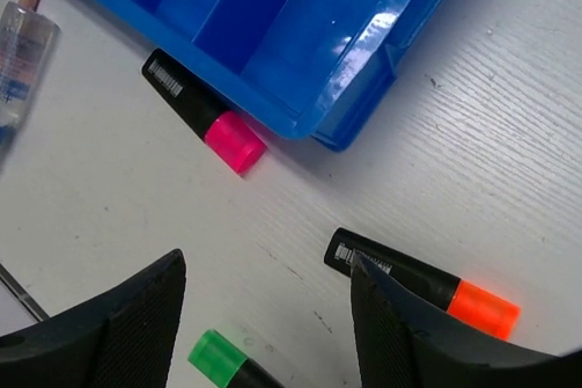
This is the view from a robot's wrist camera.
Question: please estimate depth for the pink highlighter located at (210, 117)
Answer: about 28.5 cm

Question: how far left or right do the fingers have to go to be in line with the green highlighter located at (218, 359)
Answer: left 3.7 cm

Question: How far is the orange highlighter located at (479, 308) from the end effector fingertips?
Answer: about 13.7 cm

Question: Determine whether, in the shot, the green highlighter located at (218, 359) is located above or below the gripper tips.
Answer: below

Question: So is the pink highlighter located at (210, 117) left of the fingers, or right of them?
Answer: left

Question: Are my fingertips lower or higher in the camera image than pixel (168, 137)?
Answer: lower

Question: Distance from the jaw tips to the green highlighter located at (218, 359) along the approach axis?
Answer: about 2.5 cm

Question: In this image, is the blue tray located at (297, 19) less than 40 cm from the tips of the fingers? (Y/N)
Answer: Y

